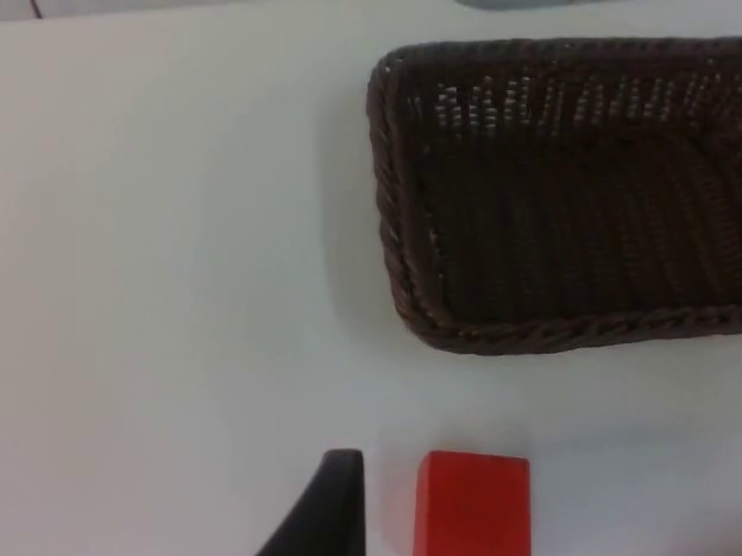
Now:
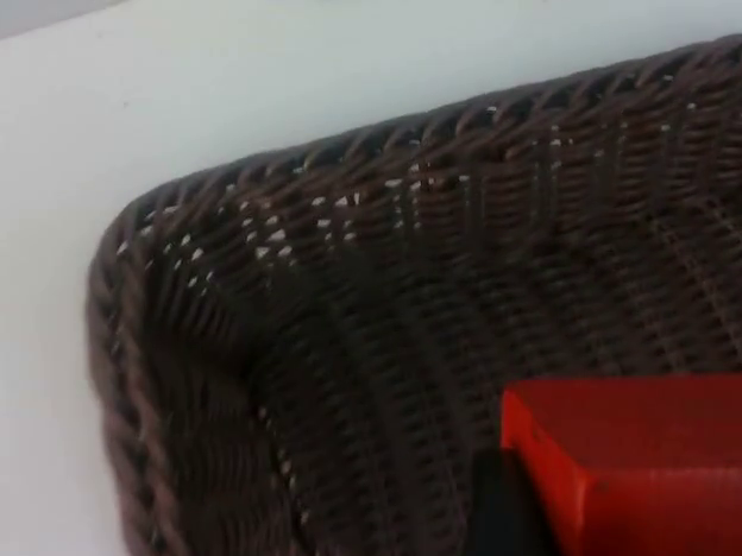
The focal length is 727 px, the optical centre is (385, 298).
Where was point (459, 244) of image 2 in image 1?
[540, 125]
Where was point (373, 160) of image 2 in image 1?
[510, 55]
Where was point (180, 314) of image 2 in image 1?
[403, 109]
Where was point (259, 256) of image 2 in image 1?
[440, 99]
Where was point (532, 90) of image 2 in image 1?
[589, 41]
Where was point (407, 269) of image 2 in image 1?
[509, 135]
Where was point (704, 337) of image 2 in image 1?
[667, 199]
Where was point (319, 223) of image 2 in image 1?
[473, 88]
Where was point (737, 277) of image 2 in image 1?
[690, 175]
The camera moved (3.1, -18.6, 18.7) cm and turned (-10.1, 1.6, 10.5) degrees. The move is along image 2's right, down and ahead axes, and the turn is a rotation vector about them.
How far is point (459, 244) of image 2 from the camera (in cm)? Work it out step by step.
Same point in image 1: (540, 125)
Lens distortion: small
Without the rotation = (540, 125) rotated by (10.1, -1.6, -10.5) degrees = (480, -42)
Parallax in y = -42 - 244 = -286 px
Pixels from centre = -42 - 298 = -340 px
Depth = (focal length * move down - pixels from centre * move ahead) / parallax = (727 * (-18.6) - (-340) * 18.7) / (-286) = (-13522.2 - (-6358)) / (-286) = -7164.2 / (-286) = 25.0 cm
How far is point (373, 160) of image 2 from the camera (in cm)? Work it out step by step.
Same point in image 1: (510, 55)
Lens distortion: small
Without the rotation = (510, 55) rotated by (10.1, -1.6, -10.5) degrees = (436, -115)
Parallax in y = -115 - 160 = -275 px
Pixels from centre = -115 - 298 = -413 px
Depth = (focal length * move down - pixels from centre * move ahead) / parallax = (727 * (-18.6) - (-413) * 18.7) / (-275) = (-13522.2 - (-7723.1)) / (-275) = -5799.1 / (-275) = 21.1 cm
